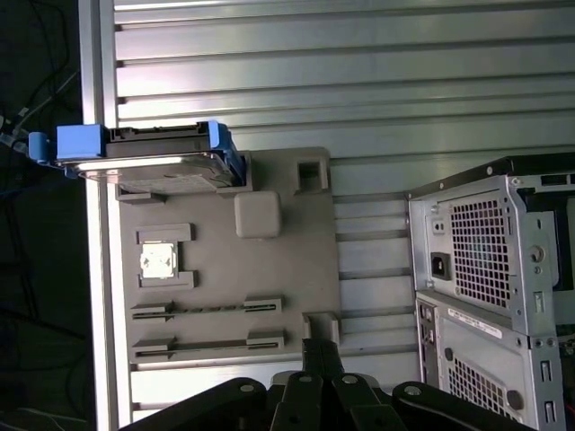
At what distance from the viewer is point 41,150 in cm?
20.4

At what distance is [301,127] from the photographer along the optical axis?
37.0 centimetres

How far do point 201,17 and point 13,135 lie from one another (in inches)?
41.75

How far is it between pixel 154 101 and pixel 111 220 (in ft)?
0.431

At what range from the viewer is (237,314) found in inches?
13.94

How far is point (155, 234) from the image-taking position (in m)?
0.347

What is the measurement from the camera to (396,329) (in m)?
0.364

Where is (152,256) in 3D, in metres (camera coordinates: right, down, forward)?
(-0.131, 0.035, 0.343)

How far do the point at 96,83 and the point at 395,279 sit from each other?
14.68 inches

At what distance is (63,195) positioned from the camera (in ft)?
3.697

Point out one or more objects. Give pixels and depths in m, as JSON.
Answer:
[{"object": "grey fixture plate", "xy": [270, 297], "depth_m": 0.346}, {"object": "disk", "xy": [154, 161], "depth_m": 0.217}, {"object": "small chip", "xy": [157, 262], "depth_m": 0.343}]

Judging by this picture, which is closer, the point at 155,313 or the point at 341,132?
the point at 155,313

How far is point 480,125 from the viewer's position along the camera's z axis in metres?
0.373

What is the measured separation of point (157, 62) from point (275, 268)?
0.812 ft

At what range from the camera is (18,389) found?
1121 mm

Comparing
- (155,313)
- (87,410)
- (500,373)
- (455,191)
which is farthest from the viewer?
(87,410)

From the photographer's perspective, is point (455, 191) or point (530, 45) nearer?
point (455, 191)

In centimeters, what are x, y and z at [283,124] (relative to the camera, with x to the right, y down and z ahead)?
(-0.4, -9.9, 37.0)
